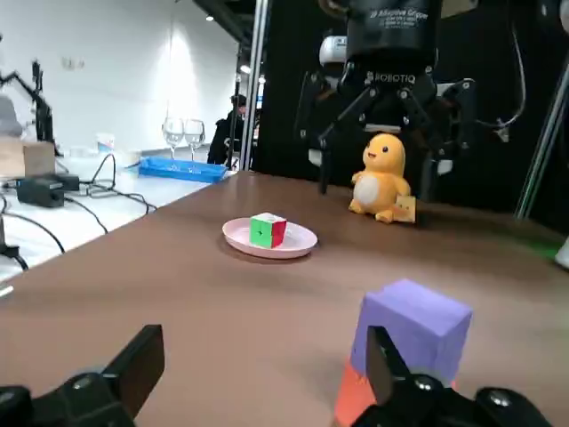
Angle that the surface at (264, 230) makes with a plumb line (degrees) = 6
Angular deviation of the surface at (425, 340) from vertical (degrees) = 2
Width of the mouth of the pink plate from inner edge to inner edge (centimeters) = 16.0
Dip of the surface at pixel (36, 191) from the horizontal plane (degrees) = 84
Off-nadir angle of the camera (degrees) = 75
